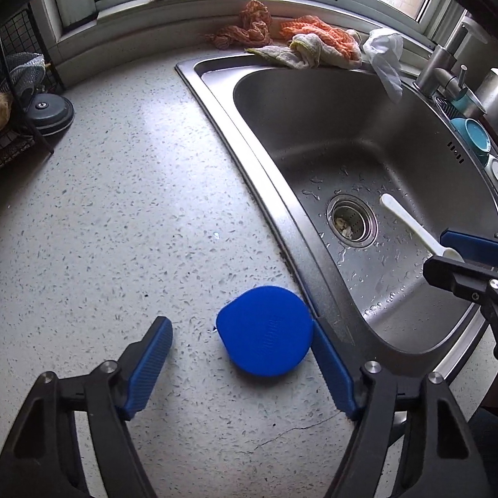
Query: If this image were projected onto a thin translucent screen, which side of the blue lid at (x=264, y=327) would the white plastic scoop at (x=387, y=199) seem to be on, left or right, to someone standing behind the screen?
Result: Left.
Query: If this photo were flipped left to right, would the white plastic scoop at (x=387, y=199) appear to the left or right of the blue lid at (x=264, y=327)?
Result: Left.
